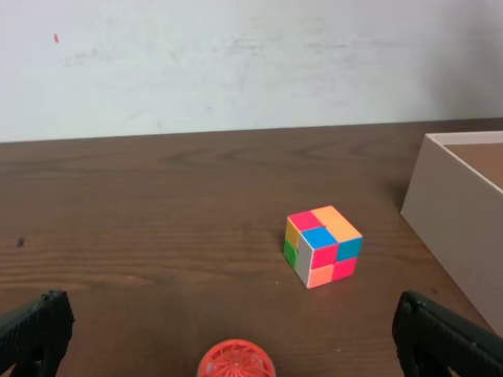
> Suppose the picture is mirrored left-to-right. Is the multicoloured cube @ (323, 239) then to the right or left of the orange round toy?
Left.
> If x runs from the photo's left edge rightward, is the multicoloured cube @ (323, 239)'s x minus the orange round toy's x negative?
No.
